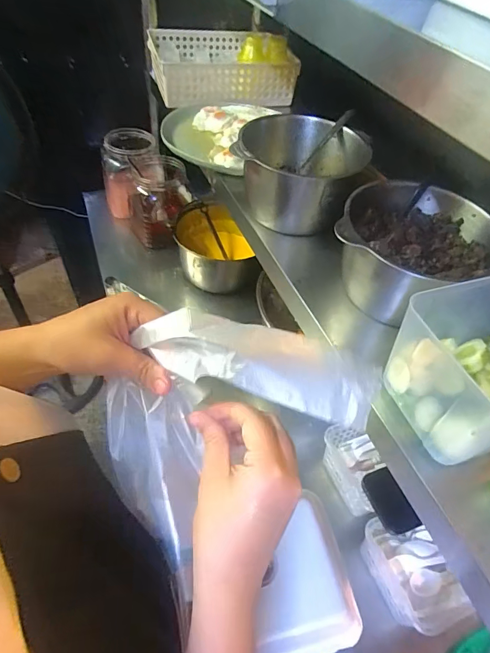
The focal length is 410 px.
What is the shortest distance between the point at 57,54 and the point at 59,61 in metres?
0.01

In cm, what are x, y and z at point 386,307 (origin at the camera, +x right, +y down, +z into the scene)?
(16.1, -2.2, 46.7)

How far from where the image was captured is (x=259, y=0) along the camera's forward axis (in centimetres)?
38.8

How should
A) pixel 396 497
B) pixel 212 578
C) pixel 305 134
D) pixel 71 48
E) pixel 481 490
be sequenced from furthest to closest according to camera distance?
pixel 71 48 > pixel 305 134 > pixel 396 497 > pixel 481 490 > pixel 212 578

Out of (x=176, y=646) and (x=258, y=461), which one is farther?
(x=176, y=646)

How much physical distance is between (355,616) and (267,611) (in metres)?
0.10

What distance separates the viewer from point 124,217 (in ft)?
3.39

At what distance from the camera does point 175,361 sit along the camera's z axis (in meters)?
0.30

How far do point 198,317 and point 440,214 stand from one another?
14.29 inches

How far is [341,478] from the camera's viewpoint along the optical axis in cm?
61.1

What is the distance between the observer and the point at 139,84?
37.98 inches

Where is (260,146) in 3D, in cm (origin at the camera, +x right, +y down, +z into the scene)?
(2.4, -26.9, 60.9)

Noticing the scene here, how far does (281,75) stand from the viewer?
0.79 m

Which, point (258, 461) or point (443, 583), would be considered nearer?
point (258, 461)

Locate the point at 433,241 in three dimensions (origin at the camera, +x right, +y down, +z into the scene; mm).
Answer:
(220, -100, 479)

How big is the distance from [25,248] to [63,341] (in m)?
1.92

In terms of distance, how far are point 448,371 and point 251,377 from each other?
240mm

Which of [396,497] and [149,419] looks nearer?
[149,419]

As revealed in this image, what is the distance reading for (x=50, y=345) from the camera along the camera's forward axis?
0.32 metres

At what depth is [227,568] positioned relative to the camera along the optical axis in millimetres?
250

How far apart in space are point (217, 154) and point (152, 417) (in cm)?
50.4

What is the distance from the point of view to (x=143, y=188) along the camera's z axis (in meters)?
0.88

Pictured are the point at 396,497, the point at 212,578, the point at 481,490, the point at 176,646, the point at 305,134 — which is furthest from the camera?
the point at 305,134
